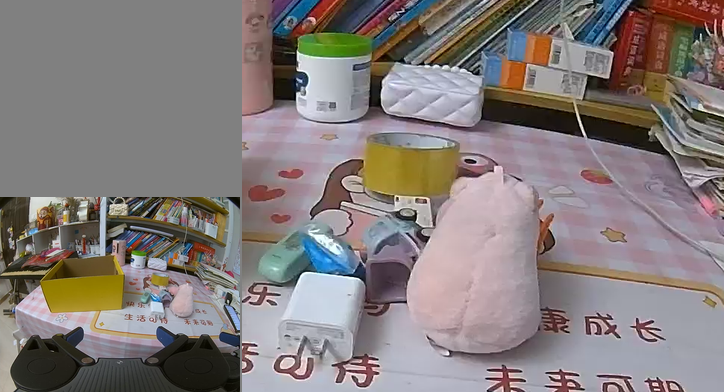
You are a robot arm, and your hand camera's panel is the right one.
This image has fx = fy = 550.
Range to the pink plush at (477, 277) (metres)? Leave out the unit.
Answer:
0.306
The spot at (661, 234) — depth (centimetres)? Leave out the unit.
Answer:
54.5
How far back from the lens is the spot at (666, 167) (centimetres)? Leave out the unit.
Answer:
73.9
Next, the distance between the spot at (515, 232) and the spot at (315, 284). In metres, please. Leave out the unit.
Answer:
0.126
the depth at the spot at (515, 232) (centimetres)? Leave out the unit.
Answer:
31.9
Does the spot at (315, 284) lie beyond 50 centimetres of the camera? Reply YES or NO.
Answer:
NO.
